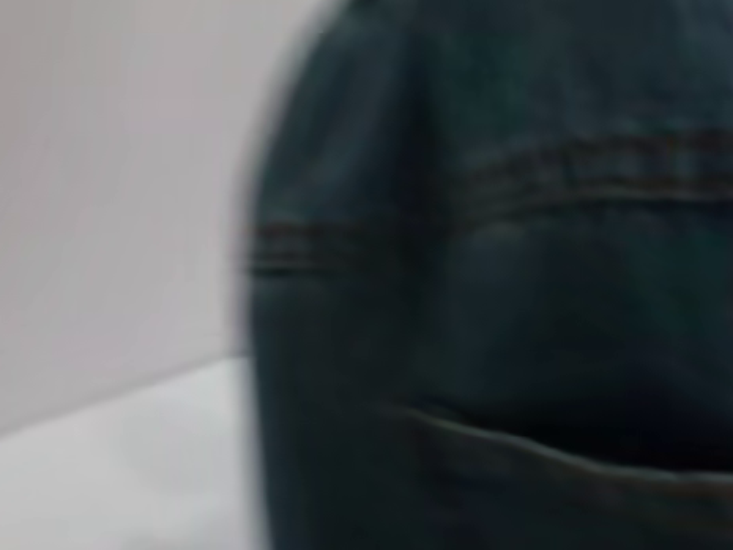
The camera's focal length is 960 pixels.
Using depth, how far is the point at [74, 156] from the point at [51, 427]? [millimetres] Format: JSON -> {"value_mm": 130}
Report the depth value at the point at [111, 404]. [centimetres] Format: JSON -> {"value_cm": 48.6}
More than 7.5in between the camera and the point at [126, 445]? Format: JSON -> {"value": true}
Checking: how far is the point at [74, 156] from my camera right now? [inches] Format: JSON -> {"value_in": 16.4}
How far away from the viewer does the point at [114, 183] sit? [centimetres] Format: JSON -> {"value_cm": 44.4}
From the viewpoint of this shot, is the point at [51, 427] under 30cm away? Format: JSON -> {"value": false}
